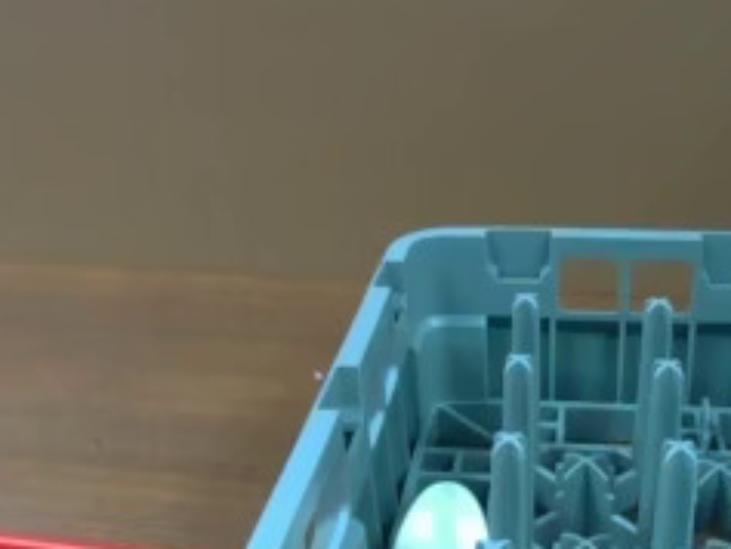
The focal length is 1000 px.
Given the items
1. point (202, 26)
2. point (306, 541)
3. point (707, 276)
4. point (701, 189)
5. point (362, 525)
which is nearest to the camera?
point (306, 541)

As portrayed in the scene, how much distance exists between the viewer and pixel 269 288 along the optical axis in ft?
2.172

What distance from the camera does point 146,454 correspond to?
1.599 ft

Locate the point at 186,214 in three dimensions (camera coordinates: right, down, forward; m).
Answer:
(-0.117, -0.039, 0.685)

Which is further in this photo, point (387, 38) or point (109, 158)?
point (109, 158)

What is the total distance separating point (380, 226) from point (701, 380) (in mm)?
265

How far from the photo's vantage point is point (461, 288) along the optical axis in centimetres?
45.0

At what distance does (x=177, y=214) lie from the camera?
0.687m

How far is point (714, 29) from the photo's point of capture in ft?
1.809

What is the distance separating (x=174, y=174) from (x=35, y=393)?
18.6cm

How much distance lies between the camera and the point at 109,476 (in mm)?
472

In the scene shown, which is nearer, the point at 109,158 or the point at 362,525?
the point at 362,525

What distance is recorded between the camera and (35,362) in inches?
23.14

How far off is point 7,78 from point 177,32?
4.95 inches

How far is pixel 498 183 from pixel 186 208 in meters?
0.210

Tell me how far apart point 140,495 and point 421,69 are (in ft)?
0.978

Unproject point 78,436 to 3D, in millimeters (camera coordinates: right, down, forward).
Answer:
(-140, 81, 507)

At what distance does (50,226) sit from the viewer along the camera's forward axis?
2.349ft

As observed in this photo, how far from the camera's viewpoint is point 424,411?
17.62 inches

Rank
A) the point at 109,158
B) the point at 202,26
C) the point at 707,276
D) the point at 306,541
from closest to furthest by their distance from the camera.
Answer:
the point at 306,541 → the point at 707,276 → the point at 202,26 → the point at 109,158

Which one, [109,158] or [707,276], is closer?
[707,276]

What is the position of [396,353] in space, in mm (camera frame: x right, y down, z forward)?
(13, 32, 407)

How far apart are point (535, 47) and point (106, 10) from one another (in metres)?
0.266
